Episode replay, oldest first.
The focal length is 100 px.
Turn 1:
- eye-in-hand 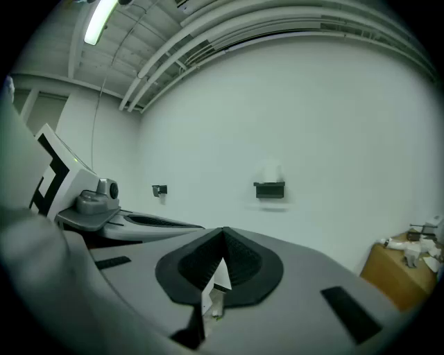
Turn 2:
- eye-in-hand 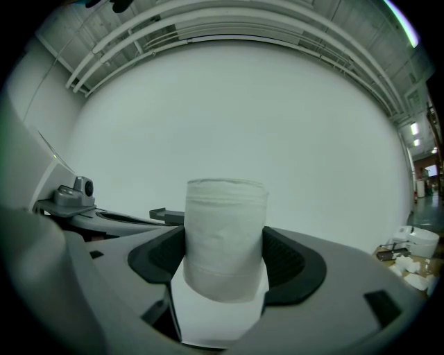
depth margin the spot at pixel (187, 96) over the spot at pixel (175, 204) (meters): 0.081
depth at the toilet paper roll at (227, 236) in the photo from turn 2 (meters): 0.067
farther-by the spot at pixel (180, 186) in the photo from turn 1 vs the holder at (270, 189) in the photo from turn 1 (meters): 0.385
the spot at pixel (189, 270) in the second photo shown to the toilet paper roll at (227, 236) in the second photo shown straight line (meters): 0.055
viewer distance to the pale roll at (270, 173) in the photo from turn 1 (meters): 0.530
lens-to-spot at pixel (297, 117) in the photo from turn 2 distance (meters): 0.373
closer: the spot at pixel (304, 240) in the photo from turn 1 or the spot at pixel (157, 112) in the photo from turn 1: spot at pixel (304, 240) in the photo from turn 1
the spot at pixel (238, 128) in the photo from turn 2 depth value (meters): 0.373
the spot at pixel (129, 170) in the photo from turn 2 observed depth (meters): 0.368
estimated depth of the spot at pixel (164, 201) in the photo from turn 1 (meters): 1.128
